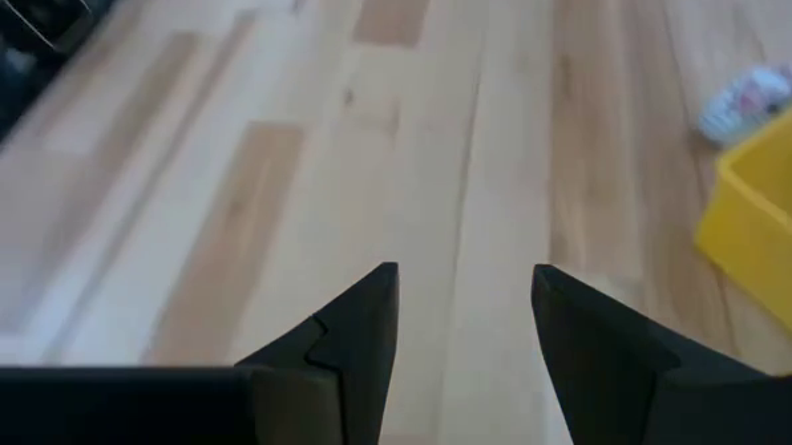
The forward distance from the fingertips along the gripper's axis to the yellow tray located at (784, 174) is 11.5 cm.
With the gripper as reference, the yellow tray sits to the right.
